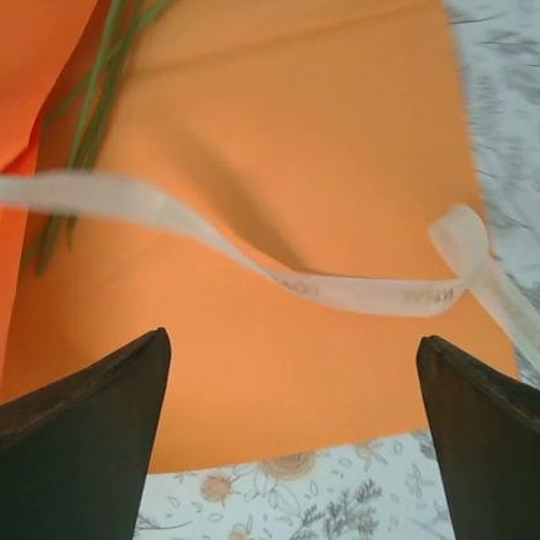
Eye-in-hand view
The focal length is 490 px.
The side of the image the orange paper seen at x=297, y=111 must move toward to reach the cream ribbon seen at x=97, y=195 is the left.
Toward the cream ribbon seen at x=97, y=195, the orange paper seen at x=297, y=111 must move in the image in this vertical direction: down.
